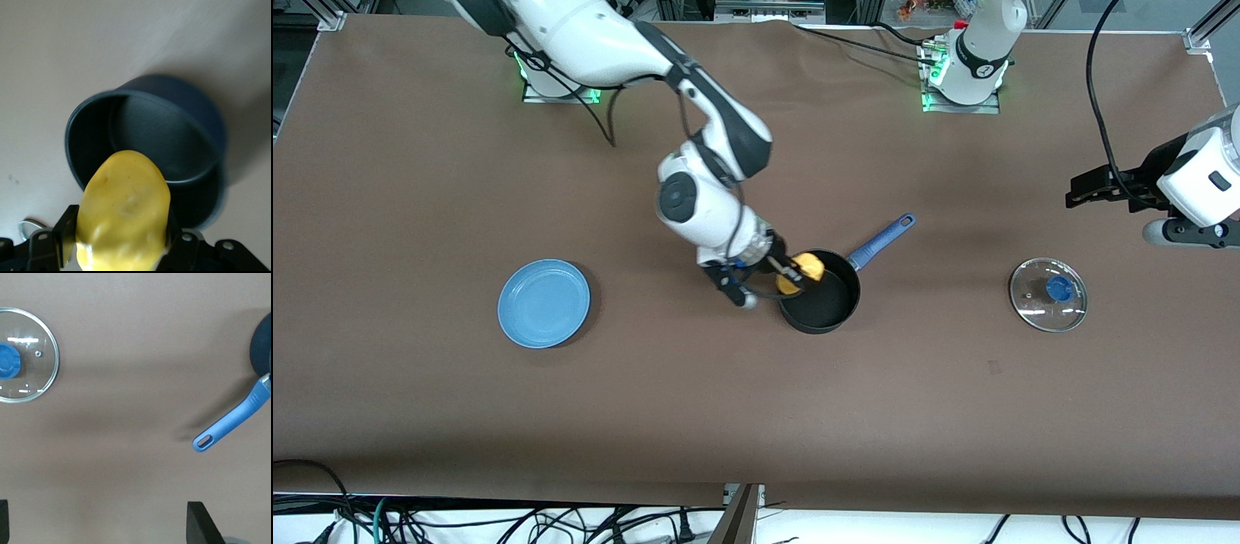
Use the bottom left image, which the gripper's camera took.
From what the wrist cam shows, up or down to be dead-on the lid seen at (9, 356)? up
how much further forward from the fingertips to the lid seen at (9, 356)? ~33.6 cm
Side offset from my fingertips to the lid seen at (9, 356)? left 16.8 cm
